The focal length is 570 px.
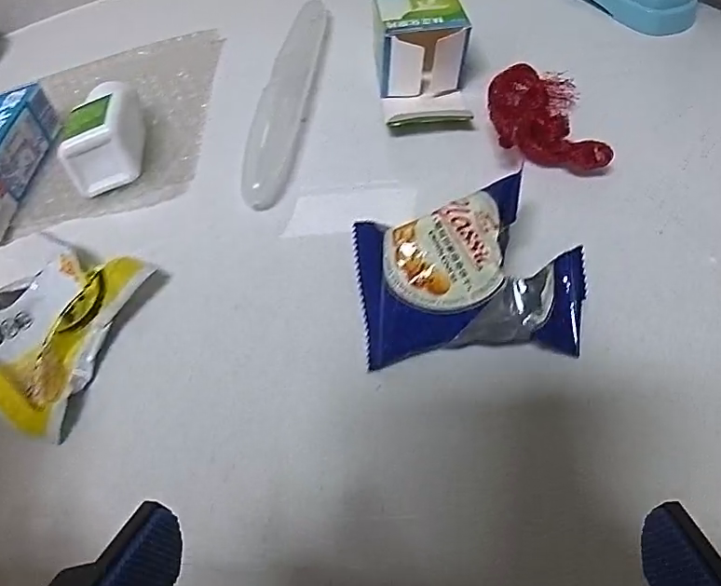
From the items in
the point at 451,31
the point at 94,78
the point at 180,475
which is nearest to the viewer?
the point at 180,475

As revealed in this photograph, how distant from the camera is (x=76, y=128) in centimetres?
28.3

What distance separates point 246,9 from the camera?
1.424 feet

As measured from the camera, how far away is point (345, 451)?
0.696 feet

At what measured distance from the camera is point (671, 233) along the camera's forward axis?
0.25 meters

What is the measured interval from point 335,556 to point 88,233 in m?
0.23

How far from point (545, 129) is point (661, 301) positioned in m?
0.10

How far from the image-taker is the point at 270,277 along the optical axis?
10.42 inches

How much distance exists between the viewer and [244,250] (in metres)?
0.28

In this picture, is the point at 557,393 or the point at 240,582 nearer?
the point at 240,582

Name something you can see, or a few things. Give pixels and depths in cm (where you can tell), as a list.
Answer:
- red crumpled net (543, 116)
- opened green-and-white small carton (422, 43): 29.7 cm
- blue wrapper (468, 276): 21.7 cm

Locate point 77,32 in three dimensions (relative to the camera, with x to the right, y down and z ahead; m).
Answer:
(-0.283, -0.262, 0.479)

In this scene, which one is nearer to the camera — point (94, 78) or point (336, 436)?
point (336, 436)

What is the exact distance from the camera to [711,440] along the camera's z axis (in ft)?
0.63

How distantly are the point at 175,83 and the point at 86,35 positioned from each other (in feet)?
0.63

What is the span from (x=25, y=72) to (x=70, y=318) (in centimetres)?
35.9

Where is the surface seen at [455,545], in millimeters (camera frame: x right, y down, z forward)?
(33, 89, 186)

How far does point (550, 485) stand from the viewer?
0.636 ft
